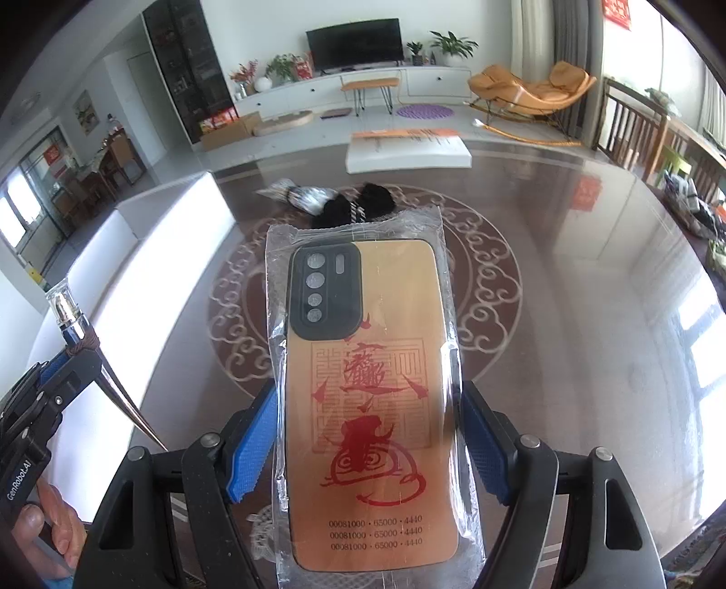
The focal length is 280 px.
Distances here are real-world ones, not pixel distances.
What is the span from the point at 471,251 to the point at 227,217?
351 millimetres

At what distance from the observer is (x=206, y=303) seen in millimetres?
308

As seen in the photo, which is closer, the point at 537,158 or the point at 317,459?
the point at 317,459

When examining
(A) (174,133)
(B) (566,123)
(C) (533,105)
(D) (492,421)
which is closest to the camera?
(D) (492,421)

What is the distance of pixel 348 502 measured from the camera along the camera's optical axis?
83 millimetres

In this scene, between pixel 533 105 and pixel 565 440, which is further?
pixel 533 105

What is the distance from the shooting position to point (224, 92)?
2.02 meters

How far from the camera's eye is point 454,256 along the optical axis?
292mm

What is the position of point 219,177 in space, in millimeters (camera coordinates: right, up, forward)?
(-348, 316, 536)

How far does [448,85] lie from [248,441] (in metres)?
2.92

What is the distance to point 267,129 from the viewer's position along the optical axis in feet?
6.95

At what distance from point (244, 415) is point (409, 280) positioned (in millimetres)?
85

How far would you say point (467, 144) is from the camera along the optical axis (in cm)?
45.3

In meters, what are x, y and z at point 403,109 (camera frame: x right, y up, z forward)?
(0.315, 1.780, 1.975)

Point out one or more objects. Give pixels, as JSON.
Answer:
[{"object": "clear plastic bag", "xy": [363, 389]}]

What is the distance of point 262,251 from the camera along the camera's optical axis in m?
0.34

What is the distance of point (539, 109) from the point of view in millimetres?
1238

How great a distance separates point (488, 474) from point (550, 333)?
0.697 ft
